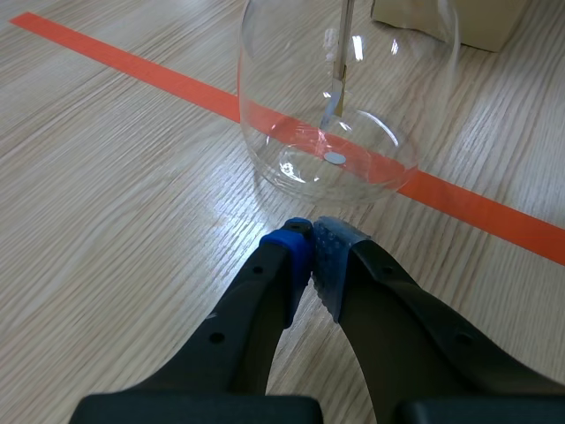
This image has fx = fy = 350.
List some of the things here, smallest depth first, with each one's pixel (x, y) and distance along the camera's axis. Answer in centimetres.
orange tape strip: [547, 240], 15.9 cm
cardboard box: [486, 25], 23.4 cm
clear glass cup: [443, 34], 25.0 cm

